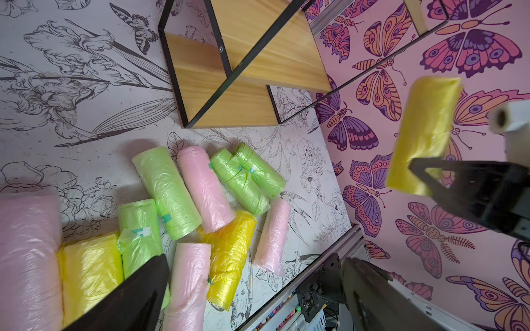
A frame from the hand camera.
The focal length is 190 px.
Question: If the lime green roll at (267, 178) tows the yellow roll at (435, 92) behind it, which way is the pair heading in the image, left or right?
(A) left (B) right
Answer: A

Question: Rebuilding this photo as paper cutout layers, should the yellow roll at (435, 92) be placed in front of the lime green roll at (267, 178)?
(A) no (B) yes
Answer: B

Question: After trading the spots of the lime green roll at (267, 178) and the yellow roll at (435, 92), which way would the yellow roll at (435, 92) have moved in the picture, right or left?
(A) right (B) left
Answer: B

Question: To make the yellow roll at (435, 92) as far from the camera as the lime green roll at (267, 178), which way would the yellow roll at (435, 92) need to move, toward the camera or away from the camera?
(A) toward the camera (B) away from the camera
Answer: B

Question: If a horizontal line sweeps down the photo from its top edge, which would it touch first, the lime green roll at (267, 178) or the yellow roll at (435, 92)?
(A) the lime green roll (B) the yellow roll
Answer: B

